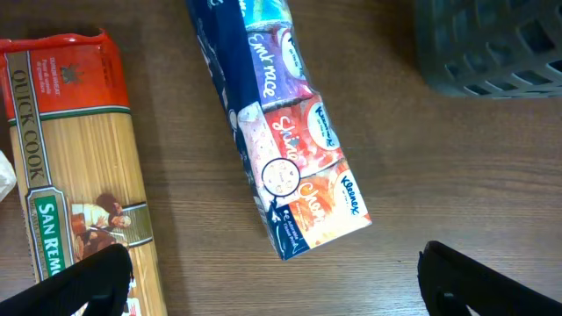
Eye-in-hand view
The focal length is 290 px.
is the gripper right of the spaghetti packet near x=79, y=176 yes
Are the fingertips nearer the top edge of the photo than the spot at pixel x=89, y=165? no
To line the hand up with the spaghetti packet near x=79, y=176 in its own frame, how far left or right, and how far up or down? 148 mm left and 31 mm down
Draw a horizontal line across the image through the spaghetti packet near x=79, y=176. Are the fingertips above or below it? below
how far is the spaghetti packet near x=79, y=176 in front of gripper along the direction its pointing ~109 mm
